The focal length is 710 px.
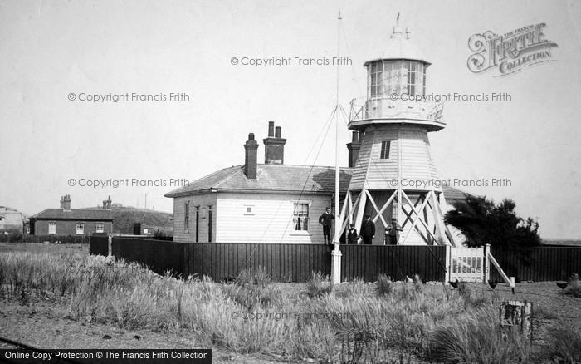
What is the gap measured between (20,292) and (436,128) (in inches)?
713

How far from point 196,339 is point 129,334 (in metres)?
1.38

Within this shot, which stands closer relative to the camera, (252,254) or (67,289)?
(67,289)

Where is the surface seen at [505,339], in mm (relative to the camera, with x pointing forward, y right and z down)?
(11750, 3536, 2592)

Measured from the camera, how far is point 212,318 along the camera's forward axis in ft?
43.2

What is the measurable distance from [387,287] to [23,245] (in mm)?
41032

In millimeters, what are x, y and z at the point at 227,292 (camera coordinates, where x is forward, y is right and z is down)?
(18016, -1605, 2779)

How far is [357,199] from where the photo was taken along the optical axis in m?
30.1

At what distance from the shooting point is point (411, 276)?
24.8m

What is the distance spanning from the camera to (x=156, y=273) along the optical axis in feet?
82.7

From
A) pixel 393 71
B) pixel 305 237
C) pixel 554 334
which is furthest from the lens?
pixel 305 237

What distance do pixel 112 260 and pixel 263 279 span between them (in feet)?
29.8

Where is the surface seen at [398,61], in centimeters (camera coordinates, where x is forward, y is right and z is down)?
(2802, 426, -475)

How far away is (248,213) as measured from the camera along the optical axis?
1270 inches

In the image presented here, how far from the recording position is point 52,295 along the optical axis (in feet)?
58.7

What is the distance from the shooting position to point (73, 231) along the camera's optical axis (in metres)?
69.8

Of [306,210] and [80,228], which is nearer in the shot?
[306,210]

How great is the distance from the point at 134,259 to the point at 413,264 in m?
12.0

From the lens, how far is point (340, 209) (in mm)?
33719

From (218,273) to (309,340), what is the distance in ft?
38.4

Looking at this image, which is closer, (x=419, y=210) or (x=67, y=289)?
(x=67, y=289)

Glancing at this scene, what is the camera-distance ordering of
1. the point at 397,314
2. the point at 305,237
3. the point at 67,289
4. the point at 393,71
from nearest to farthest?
the point at 397,314
the point at 67,289
the point at 393,71
the point at 305,237

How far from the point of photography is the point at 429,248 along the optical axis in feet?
81.7
